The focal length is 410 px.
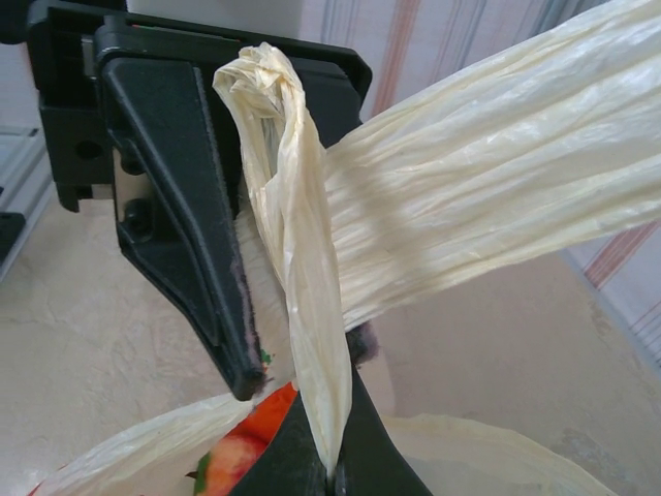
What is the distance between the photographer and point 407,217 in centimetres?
9.3

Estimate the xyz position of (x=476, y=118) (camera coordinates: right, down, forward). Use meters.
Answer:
(0.031, -0.027, 0.085)

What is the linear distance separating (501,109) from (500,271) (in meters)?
0.514

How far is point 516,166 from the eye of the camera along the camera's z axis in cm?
8.2

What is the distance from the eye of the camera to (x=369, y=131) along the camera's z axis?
93 mm

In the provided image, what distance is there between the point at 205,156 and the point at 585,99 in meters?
0.079

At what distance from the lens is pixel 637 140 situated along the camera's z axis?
0.244 feet

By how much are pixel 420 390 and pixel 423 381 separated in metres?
0.010

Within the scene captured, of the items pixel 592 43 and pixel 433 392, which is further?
pixel 433 392

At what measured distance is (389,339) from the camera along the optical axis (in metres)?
0.440

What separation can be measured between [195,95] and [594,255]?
2.133 feet

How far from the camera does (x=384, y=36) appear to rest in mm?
619

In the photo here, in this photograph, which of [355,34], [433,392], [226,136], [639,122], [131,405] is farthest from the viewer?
[355,34]

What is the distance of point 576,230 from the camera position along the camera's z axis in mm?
81

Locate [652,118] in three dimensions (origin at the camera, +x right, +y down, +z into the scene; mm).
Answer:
(59, -23, 73)

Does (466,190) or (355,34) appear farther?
(355,34)

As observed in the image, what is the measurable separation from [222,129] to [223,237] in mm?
35

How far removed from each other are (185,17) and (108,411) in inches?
13.31

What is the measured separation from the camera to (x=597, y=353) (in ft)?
1.541

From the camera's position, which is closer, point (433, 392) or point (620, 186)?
point (620, 186)

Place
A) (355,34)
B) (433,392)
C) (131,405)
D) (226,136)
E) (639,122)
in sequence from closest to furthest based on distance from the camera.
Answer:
1. (639,122)
2. (226,136)
3. (131,405)
4. (433,392)
5. (355,34)

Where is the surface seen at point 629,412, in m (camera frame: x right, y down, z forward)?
(0.312, 0.173, 0.418)

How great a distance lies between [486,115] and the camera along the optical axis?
0.085 meters
